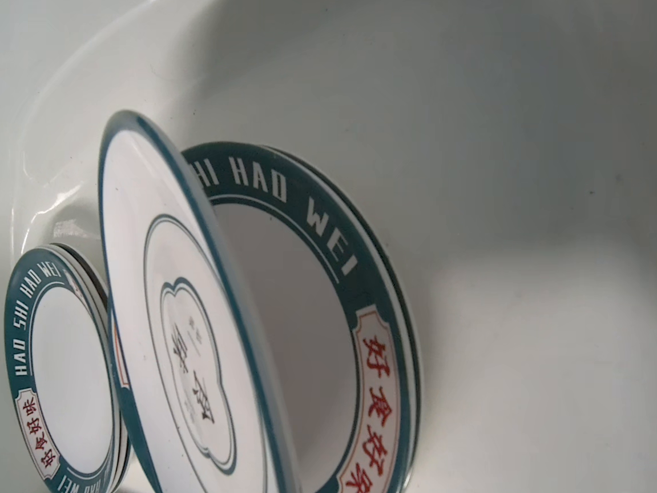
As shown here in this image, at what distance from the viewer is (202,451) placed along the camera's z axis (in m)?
0.147

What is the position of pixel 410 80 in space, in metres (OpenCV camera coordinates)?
(0.027, -0.052, 0.143)

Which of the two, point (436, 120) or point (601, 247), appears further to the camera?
point (436, 120)

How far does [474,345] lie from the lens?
135mm

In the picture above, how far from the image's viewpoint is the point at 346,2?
0.484ft

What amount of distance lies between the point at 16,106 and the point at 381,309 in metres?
0.246

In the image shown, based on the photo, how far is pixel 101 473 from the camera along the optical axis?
0.235 meters

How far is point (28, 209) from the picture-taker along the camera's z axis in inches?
11.86

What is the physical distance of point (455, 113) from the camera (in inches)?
5.39

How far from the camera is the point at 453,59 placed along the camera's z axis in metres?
0.136

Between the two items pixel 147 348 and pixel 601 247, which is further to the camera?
pixel 147 348

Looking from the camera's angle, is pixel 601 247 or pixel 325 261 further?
pixel 325 261

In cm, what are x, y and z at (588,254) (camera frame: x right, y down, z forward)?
(7.4, 0.3, 12.0)

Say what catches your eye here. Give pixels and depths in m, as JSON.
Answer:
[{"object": "cloud-emblem plate", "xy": [188, 367], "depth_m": 0.146}, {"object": "round white teal-lettered plate", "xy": [327, 296], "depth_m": 0.142}]

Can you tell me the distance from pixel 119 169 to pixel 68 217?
18.2 cm

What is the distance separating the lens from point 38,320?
0.284m

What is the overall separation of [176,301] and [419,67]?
4.56 inches

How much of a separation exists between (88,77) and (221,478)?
19.5 cm
